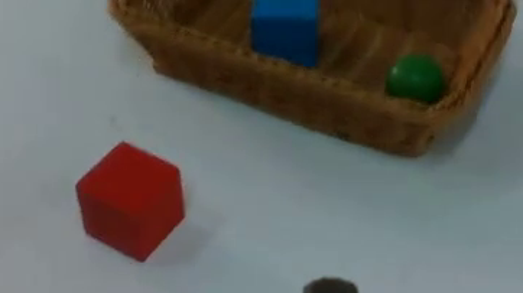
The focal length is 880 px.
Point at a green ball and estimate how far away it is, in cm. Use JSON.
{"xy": [415, 78], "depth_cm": 64.8}
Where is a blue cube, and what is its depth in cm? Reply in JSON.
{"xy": [283, 23], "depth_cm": 68.1}
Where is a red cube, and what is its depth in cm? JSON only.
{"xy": [129, 197], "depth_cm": 55.6}
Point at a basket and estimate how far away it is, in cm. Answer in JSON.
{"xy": [389, 6], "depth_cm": 76.0}
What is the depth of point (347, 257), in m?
0.587
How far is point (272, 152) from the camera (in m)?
0.660
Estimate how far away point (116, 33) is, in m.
0.768
